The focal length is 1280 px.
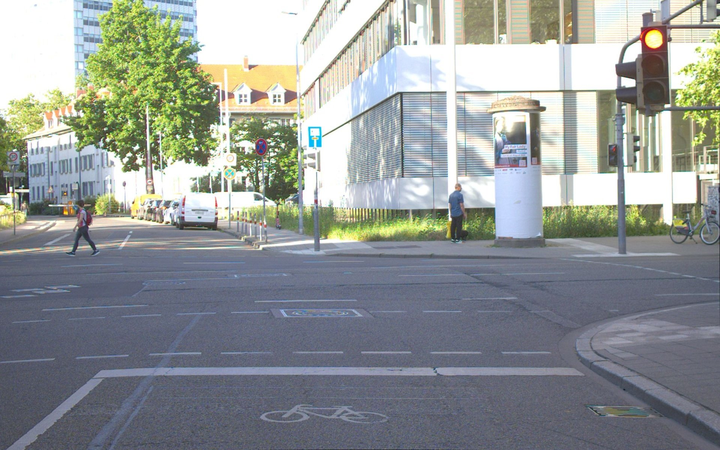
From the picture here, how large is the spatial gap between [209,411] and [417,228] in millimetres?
31954

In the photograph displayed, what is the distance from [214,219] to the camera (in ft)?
206

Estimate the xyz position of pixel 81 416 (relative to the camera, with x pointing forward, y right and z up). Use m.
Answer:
(9.38, -2.02, -1.42)

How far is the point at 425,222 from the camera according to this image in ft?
137

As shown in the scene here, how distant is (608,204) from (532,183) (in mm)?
6363

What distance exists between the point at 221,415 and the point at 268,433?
74 centimetres

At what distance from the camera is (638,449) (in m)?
8.21

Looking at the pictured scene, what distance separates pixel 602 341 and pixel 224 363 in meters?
4.36

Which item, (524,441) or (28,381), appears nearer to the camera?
(524,441)

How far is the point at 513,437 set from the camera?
8549 millimetres

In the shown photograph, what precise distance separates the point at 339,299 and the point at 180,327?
14.0 feet

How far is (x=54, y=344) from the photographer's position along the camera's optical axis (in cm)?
1403

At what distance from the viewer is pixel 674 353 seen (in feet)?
40.3

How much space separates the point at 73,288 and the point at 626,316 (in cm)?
1013

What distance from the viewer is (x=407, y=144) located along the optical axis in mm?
48342

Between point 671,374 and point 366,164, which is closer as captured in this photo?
point 671,374

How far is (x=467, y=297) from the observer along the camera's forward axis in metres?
19.2

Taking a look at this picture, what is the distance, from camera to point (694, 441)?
860cm

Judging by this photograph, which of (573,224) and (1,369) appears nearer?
(1,369)

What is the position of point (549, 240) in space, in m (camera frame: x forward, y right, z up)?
(36.18, 5.41, -0.56)

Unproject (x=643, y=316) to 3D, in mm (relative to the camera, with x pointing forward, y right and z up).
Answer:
(16591, 3691, -1231)

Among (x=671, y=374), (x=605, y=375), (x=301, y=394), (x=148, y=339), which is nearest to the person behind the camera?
(x=301, y=394)

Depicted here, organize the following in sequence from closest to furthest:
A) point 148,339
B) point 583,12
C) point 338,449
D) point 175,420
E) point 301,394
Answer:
point 338,449 → point 175,420 → point 301,394 → point 148,339 → point 583,12
